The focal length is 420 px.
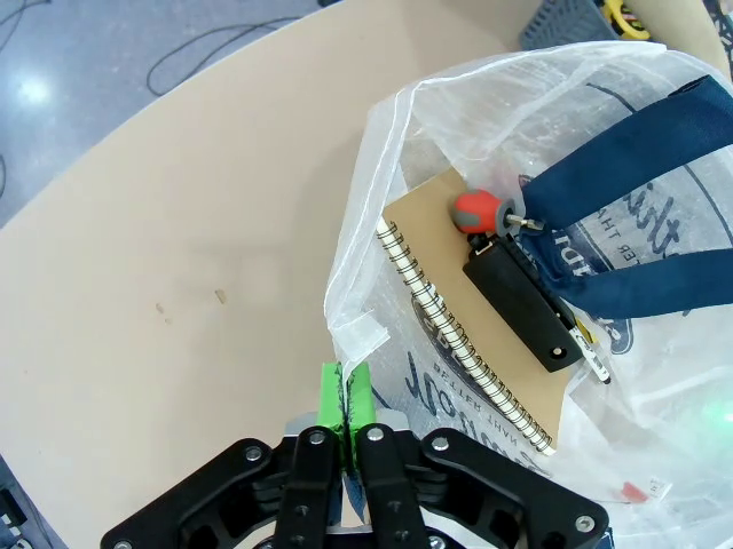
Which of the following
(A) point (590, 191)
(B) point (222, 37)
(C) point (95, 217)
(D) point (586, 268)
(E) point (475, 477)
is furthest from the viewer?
(B) point (222, 37)

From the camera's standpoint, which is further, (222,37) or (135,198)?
(222,37)

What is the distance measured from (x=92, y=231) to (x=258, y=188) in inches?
6.62

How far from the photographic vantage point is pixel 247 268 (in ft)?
1.12

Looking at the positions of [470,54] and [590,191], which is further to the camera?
[470,54]

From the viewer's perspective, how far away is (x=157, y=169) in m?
0.33

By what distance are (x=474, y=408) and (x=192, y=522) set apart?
0.19m

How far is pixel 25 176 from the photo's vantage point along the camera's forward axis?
1.13m

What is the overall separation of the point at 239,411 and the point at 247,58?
319mm

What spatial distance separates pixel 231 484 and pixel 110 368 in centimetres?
32.7

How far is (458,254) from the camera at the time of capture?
0.887 feet

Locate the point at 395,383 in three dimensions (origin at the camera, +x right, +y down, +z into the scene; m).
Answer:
(0.014, 0.051, 0.198)

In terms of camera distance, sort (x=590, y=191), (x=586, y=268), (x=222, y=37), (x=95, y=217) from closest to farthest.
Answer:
(x=590, y=191)
(x=586, y=268)
(x=95, y=217)
(x=222, y=37)

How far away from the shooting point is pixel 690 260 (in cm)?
18.0

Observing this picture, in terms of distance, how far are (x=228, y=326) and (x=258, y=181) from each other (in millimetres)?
127

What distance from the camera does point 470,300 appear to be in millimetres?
260

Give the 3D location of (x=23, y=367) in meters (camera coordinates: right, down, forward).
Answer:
(-0.364, 0.093, 0.326)

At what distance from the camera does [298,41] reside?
334 millimetres

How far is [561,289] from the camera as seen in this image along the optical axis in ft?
0.84

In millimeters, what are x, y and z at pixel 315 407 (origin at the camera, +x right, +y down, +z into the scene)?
(-45, 112, 352)

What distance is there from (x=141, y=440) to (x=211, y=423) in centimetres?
8.0

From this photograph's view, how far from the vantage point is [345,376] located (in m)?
0.14

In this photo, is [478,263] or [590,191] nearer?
[590,191]
